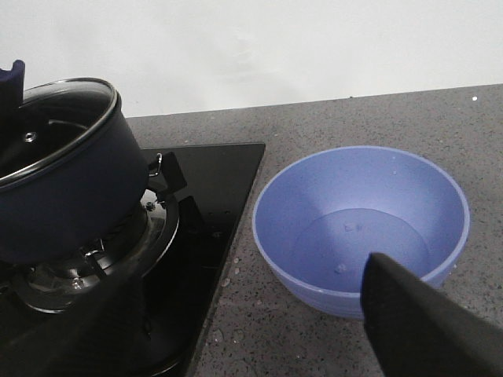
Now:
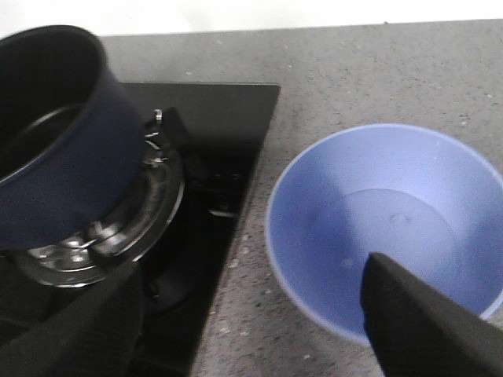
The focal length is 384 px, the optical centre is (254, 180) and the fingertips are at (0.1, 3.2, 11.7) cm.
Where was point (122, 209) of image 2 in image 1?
[122, 238]
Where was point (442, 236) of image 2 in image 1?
[412, 240]
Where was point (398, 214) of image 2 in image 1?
[372, 227]
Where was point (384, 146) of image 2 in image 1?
[352, 166]
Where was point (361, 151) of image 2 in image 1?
[332, 172]
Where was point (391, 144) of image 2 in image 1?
[357, 164]
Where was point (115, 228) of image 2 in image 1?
[113, 256]
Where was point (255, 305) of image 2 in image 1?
[246, 315]
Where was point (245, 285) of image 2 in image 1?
[236, 299]
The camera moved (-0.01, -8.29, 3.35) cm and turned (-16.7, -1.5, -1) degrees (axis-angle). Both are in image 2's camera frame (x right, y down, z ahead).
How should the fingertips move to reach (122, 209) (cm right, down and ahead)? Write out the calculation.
In image 1: (122, 238)
Lens distortion: small
Without the rotation = (122, 238) rotated by (16.7, 1.5, 1) degrees = (133, 123)
Parallax in y = 123 − 209 = -86 px
Pixels from centre = 123 − 180 = -57 px
Depth = (focal length × move down − pixels from centre × move ahead) ÷ parallax = (384 × (-8.29) − (-57) × 3.35) ÷ (-86) = (-3183.36 − (-190.95)) ÷ (-86) = -2992.41 ÷ (-86) = 34.8 cm
Right of the camera = (x − centre x) × depth ÷ focal length = (122 − 254) × 34.8 ÷ 384 = -12.0 cm
Down from the camera = (y − centre y) × depth ÷ focal length = (209 − 180) × 34.8 ÷ 384 = 2.6 cm
From the fingertips = (right, down, depth) − fingertips = (-12.0, 2.6, 34.8) − (0.1, 3.2, 11.7) = (-12.1, -0.6, 23.1) cm
Would closing now pinch that exact spot? no
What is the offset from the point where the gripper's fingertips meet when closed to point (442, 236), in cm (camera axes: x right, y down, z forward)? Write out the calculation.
In image 1: (412, 240)
Lens distortion: small
Without the rotation = (412, 240) rotated by (16.7, 1.5, 1) degrees = (423, 130)
Parallax in y = 130 − 236 = -106 px
Pixels from centre = 130 − 180 = -50 px
Depth = (focal length × move down − pixels from centre × move ahead) ÷ parallax = (384 × (-8.29) − (-50) × 3.35) ÷ (-106) = (-3183.36 − (-167.5)) ÷ (-106) = -3015.86 ÷ (-106) = 28.5 cm
Right of the camera = (x − centre x) × depth ÷ focal length = (442 − 254) × 28.5 ÷ 384 = 14.0 cm
Down from the camera = (y − centre y) × depth ÷ focal length = (236 − 180) × 28.5 ÷ 384 = 4.2 cm
From the fingertips = (right, down, depth) − fingertips = (14.0, 4.2, 28.5) − (0.1, 3.2, 11.7) = (13.9, 1.0, 16.8) cm
Would closing now pinch that exact spot? no
